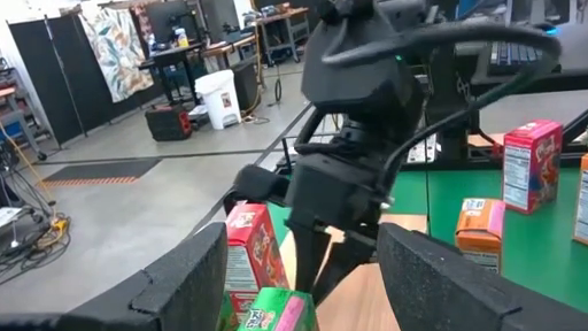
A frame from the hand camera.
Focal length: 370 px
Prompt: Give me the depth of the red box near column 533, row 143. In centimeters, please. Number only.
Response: 51.0

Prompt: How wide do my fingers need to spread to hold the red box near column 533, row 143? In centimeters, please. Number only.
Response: 8.1

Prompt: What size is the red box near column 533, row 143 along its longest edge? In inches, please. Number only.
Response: 5.3

